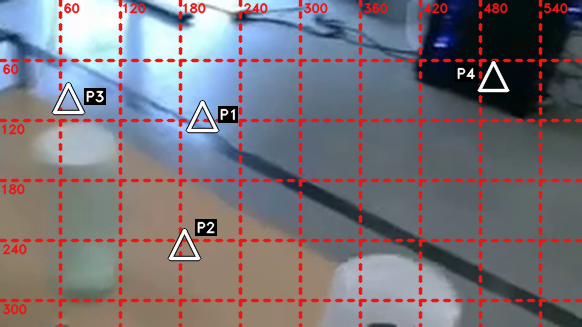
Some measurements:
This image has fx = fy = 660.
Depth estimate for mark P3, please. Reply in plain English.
2.31 m, roughly.

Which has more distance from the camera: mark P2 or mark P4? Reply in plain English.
Mark P4 is the farther one.

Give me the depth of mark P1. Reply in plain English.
Close to 2.32 m.

